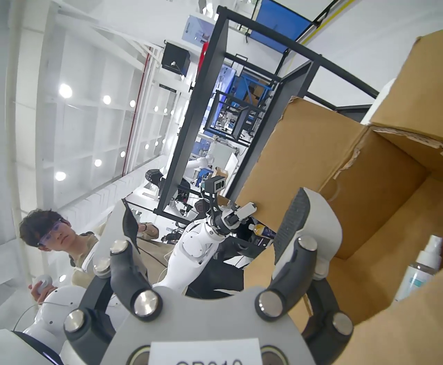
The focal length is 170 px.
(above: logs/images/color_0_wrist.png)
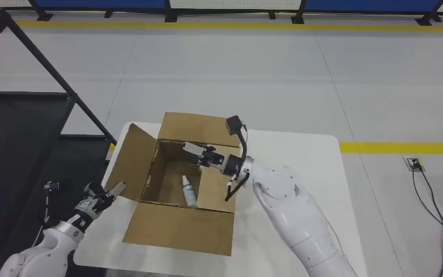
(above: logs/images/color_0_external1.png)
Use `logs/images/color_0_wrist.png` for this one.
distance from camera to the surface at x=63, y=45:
2.3 meters
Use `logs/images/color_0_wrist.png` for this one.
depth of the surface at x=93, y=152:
3.8 meters
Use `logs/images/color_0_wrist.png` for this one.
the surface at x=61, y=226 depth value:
0.8 meters
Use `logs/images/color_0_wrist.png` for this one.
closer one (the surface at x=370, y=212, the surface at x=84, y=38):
the surface at x=370, y=212
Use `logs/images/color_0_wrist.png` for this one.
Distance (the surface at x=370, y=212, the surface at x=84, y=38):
4.2 meters
